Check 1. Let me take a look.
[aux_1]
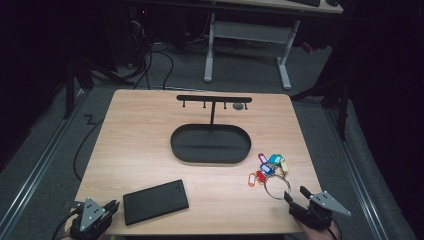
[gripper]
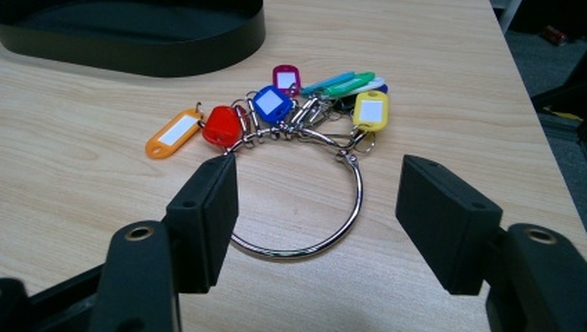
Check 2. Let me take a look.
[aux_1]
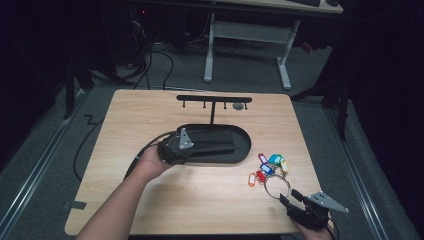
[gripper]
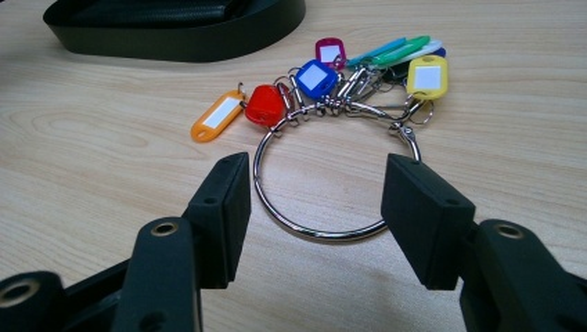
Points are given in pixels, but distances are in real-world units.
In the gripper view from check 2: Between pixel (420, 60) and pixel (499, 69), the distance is 5.1 centimeters.
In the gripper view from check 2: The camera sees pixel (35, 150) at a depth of 21.4 centimeters.
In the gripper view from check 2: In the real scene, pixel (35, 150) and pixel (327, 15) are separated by 25.8 centimeters, point to point.
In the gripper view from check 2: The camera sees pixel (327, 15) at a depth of 27.6 centimeters.
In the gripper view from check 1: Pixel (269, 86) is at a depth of 22.4 centimeters.
